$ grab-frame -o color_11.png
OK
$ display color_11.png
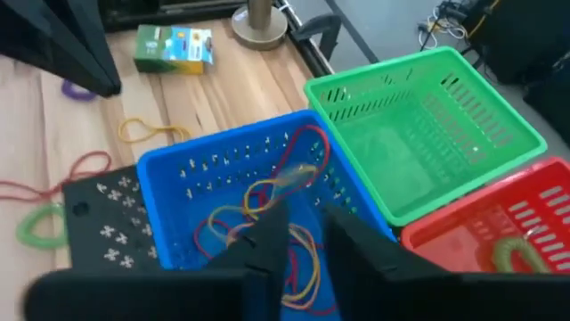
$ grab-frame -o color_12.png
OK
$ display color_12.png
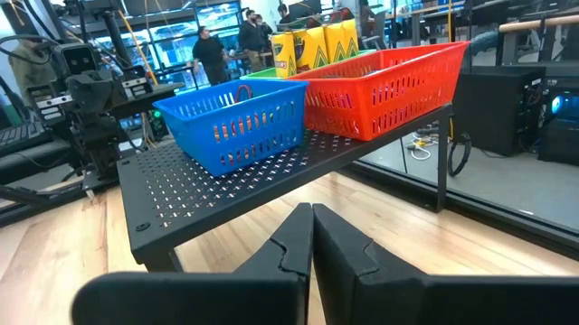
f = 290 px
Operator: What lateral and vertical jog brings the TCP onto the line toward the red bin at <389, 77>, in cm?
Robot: Just 6.8 cm right and 4.0 cm up.
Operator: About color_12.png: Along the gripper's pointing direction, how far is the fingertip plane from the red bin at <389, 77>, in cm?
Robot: I'd say 14.2 cm.
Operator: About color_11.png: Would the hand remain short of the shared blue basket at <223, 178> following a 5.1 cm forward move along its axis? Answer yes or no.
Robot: yes
